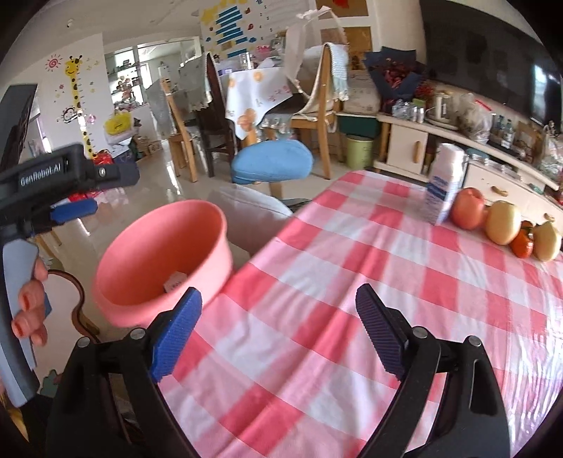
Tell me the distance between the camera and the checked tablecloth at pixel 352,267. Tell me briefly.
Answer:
Somewhere near 0.257m.
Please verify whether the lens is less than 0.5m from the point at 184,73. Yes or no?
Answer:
no
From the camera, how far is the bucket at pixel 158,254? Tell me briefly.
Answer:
Around 0.339m.
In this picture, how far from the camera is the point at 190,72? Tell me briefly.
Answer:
The camera is 1.003m from the point at 190,72.
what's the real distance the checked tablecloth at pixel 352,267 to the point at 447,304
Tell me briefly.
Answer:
Roughly 0.137m.
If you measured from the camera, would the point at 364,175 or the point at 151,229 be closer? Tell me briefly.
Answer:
The point at 151,229, by the look of it.
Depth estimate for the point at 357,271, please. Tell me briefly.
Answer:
It's roughly 0.252m from the lens.
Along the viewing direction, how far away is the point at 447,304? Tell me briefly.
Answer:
The camera is 0.187m from the point at 447,304.
